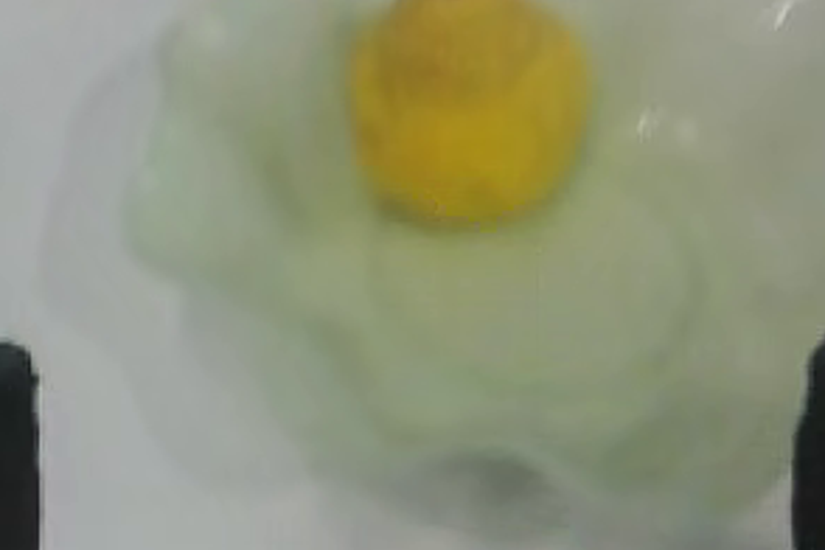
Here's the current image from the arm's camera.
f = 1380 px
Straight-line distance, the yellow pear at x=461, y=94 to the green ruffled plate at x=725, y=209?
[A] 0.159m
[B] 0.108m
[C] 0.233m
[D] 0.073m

[B]

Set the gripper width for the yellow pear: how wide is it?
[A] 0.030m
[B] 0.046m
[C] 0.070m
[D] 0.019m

[C]

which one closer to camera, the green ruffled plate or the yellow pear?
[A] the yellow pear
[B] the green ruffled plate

[A]

